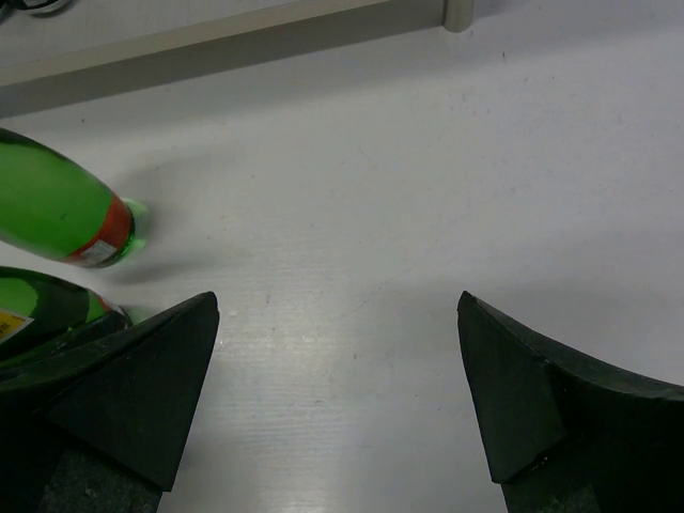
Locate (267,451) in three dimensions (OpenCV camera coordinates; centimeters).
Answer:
(-5.3, 12.5, 26.5)

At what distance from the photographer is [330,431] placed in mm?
263

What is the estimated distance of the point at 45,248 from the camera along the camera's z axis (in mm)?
275

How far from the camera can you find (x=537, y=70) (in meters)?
0.333

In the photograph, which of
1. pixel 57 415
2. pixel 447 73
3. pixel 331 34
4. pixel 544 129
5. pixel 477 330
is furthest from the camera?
pixel 331 34

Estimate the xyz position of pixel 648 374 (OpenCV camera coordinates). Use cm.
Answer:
(17.7, 7.2, 24.8)

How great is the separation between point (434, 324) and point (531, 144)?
154 mm

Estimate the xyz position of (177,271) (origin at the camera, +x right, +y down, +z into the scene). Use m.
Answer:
(-0.131, 0.013, 0.318)

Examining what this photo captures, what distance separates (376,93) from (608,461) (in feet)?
1.079

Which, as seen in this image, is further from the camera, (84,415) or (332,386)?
(332,386)

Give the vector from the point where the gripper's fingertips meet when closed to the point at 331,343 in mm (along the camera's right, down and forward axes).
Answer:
(-7, 41, 133)

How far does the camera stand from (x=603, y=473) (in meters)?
0.065

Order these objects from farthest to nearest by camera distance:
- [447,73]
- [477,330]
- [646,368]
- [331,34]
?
[331,34] > [447,73] > [646,368] > [477,330]

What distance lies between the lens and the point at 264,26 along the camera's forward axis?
1.058 feet

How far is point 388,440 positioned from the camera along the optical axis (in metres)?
0.257

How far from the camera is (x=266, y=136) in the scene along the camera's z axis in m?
0.349

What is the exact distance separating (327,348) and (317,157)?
0.150m

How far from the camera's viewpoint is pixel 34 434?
0.065 m

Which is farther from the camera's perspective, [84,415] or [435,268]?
[435,268]

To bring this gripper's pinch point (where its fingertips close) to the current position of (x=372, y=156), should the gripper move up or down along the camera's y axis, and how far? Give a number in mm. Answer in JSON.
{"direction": "up", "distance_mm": 94}

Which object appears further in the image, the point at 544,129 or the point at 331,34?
the point at 331,34

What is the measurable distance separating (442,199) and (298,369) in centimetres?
15.7

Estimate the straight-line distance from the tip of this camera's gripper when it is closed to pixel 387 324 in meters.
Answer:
0.138

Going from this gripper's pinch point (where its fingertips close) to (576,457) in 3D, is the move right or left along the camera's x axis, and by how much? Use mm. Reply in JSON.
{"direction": "right", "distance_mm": 44}

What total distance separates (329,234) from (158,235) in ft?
0.453

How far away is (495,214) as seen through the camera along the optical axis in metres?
0.296

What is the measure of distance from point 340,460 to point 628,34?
38.6cm
